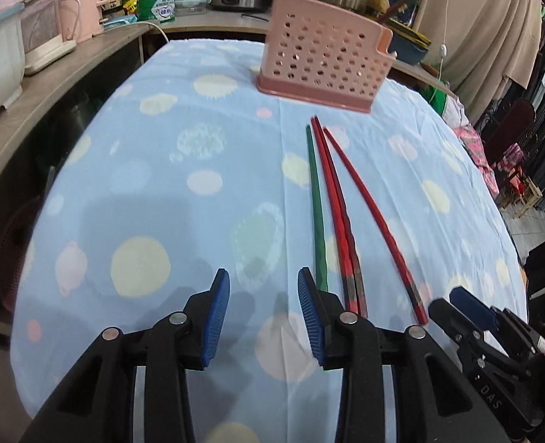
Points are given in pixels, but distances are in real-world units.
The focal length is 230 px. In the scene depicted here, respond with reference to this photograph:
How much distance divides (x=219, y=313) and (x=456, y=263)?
0.819 ft

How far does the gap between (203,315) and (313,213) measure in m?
0.136

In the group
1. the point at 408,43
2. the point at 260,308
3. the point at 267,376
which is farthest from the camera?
the point at 408,43

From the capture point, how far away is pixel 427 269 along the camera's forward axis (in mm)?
187

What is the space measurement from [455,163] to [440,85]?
586 mm

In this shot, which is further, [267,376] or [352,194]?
[352,194]

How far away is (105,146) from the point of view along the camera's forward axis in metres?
0.190

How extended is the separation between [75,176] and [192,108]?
0.503 feet

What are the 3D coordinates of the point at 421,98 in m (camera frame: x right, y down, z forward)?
(0.407, -0.325, 0.470)

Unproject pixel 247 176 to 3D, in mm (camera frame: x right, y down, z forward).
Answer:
(-22, -39, 201)

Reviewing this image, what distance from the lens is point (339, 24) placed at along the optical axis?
19.8 cm

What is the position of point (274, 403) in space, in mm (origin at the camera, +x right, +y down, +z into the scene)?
(3, 115, 115)

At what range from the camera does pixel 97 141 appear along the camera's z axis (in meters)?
0.192

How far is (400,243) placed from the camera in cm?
19.6

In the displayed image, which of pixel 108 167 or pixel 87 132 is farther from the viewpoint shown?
pixel 87 132

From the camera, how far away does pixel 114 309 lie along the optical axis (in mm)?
123

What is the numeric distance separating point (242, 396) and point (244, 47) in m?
0.539

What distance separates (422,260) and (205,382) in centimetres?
21.0

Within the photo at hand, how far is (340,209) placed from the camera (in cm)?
20.0

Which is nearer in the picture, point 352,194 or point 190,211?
point 190,211

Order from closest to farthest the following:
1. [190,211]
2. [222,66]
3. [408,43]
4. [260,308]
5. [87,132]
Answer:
[260,308]
[190,211]
[87,132]
[222,66]
[408,43]

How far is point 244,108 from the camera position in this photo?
255mm

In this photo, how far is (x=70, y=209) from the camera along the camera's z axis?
14.9 cm
